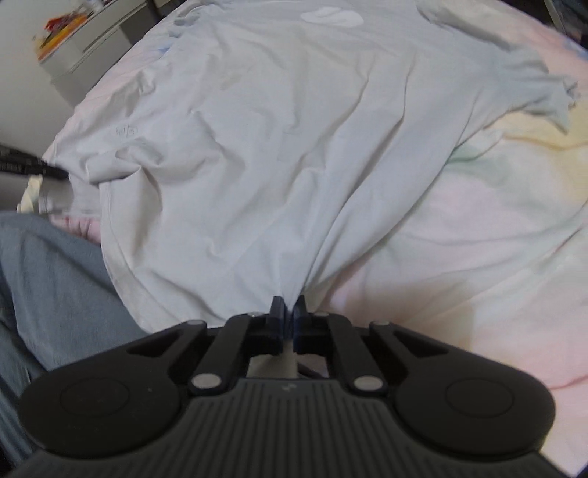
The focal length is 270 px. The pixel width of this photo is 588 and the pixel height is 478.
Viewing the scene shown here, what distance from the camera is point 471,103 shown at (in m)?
0.23

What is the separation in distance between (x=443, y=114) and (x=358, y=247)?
18.1 cm

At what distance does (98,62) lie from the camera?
865 millimetres

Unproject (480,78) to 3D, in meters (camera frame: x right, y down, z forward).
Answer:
(0.245, -0.203, 0.240)

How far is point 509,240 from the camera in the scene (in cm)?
16.9

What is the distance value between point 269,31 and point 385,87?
219 millimetres

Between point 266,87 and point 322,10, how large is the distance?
0.24 meters

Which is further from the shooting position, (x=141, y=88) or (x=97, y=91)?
(x=97, y=91)

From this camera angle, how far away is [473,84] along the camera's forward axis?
0.24 m

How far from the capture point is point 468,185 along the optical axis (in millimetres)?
198

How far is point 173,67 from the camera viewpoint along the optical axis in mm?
345

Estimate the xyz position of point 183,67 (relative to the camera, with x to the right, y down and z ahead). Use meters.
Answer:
(-0.160, -0.261, 0.337)

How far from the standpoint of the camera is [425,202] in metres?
0.20

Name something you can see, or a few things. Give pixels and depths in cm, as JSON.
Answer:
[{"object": "grey cabinet", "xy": [92, 48], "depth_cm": 79.0}]

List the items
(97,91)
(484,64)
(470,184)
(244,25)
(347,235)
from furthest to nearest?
(97,91), (244,25), (484,64), (470,184), (347,235)

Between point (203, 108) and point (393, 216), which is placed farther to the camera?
point (203, 108)

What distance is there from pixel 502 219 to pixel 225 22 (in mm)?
503

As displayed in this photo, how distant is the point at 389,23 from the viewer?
30.2 centimetres
